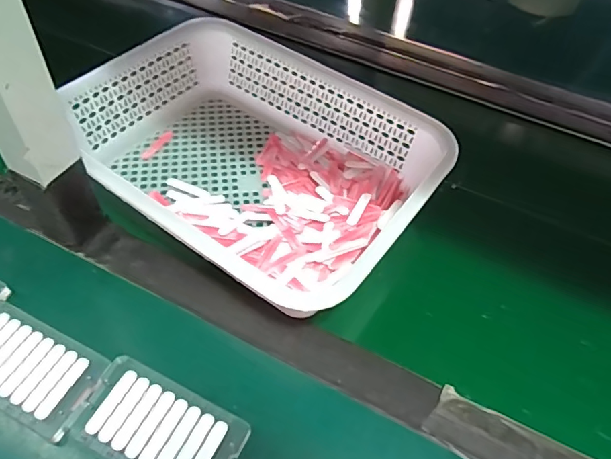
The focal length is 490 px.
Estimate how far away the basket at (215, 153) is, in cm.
51.0
